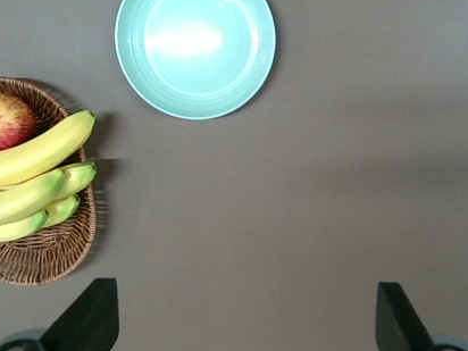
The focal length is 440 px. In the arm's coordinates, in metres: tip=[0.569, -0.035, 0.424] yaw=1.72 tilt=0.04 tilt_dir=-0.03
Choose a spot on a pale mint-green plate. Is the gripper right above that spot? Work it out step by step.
Pale mint-green plate: at (197, 36)
Spot straight below the gripper: (270, 146)
Gap right in the image ≈ -0.090 m
Gap up in the image ≈ 0.145 m
Image right, in the arm's axes = (cos(yaw), sin(yaw)) = (cos(1.72), sin(1.72)) = (-0.149, 0.989)
Image up, in the arm's axes = (-sin(yaw), cos(yaw)) = (-0.989, -0.149)
Move = gap right * image right + gap up * image up = -0.090 * (-0.149, 0.989) + 0.145 * (-0.989, -0.149) = (-0.130, -0.111) m
Target = tip + move = (0.569, -0.035) + (-0.130, -0.111) = (0.439, -0.146) m
Length of the move = sqrt((-0.130)^2 + (-0.111)^2) = 0.171 m
Lined up (within 0.02 m)? 0.171 >= 0.02, so no
